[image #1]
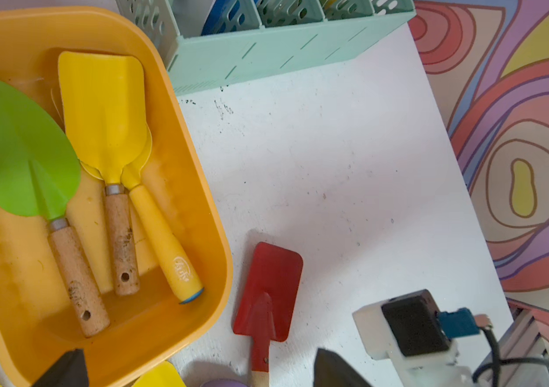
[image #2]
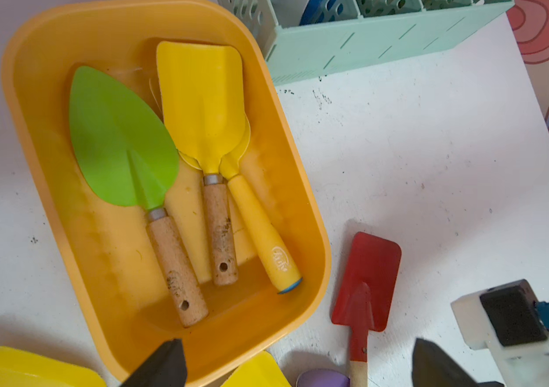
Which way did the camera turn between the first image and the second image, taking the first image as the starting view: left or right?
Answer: left
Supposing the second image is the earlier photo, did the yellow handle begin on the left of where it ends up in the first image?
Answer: no
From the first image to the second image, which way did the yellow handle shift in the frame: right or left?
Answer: right
